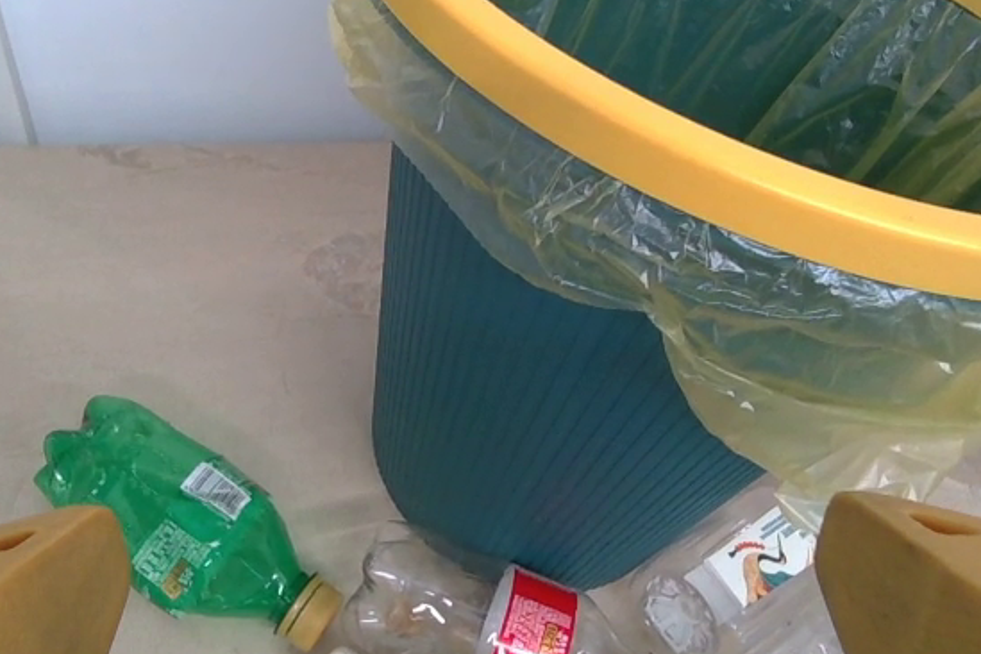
If the green bottle at pixel (183, 522) is your reference, is the red-label bottle at pixel (520, 638) up or down in this image?
down
In the camera view, which way is the red-label bottle at pixel (520, 638) from the green bottle at pixel (183, 522): left or right?
right
